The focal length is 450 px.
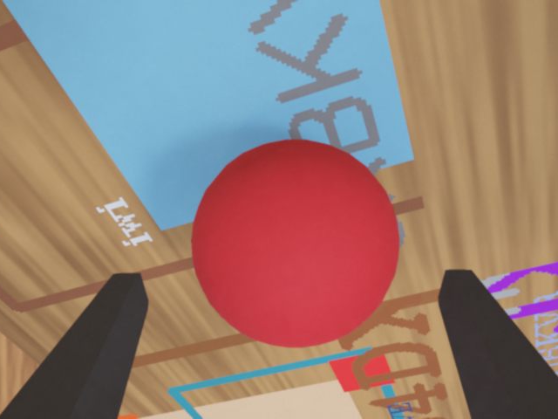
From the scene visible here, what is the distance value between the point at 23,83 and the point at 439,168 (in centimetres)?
8.9

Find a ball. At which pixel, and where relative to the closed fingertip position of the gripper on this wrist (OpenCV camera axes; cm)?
[295, 243], offset (-0.1, -1.2, -3.4)

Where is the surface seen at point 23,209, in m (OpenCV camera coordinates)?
(-0.061, 0.000, 0.111)

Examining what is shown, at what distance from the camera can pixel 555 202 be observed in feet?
0.341

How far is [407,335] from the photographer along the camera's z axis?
13.6cm

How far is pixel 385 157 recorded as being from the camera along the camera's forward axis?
3.88 inches

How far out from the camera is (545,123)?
0.301 ft

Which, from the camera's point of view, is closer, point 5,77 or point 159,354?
point 5,77

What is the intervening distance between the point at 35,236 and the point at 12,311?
0.033 meters

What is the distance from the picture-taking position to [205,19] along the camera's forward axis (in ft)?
0.271

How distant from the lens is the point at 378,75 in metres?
0.087

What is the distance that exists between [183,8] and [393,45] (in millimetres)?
39

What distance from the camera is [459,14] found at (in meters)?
0.080

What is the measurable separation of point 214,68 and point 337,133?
1.12 inches

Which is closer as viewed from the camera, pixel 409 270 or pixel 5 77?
pixel 5 77

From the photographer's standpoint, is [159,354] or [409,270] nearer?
[409,270]

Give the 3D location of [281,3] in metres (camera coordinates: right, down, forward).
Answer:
(0.000, -0.037, 0.080)

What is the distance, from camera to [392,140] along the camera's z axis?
9.6 centimetres
